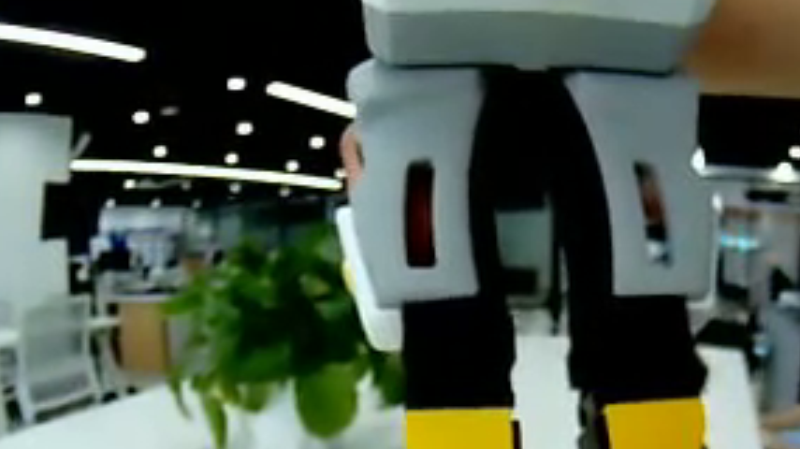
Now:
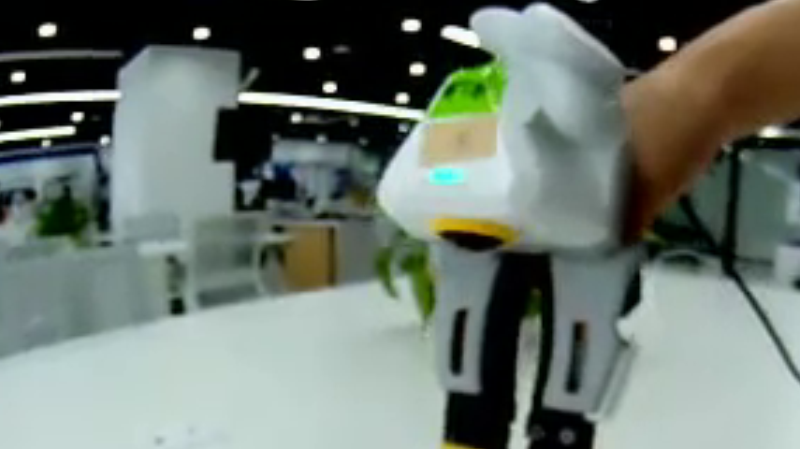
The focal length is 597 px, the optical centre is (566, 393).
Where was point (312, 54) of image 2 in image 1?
[142, 118]
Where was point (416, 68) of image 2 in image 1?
[244, 128]
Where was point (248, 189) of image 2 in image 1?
[83, 263]
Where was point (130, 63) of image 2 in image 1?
out of view
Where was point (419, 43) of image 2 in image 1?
[244, 102]
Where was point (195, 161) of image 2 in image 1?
[26, 241]
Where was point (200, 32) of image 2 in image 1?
[32, 97]
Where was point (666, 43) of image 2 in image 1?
hidden
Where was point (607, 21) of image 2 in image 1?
hidden
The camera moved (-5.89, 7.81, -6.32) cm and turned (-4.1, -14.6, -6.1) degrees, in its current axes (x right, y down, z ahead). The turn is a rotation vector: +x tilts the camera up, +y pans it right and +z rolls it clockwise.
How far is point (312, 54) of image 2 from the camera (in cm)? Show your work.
In image 1: (142, 118)
Lens distortion: too large to triangulate
Estimated depth: about 497.6 cm
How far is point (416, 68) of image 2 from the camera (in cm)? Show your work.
In image 1: (244, 128)
Lens distortion: too large to triangulate
Estimated depth: about 537.1 cm
